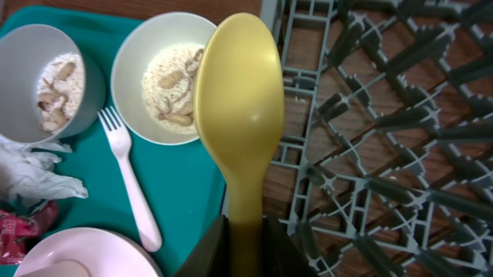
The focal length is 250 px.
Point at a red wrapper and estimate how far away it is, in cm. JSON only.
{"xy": [21, 228], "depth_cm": 23.4}
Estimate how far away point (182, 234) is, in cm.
26.2
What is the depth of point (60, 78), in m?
0.276
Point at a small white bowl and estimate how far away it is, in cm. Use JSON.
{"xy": [173, 28], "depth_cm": 23.8}
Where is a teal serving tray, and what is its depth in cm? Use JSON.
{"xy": [177, 171], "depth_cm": 26.5}
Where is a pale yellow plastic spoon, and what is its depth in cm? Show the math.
Location: (239, 105)
Opposite edges: (204, 145), (276, 145)
Size in the image = 276 - 204 = 72 px
Real size ≈ 2.6 cm
Depth = focal length × real size / size in the image = 250 × 2.6 / 72 = 9.0 cm
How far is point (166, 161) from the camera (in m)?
0.268
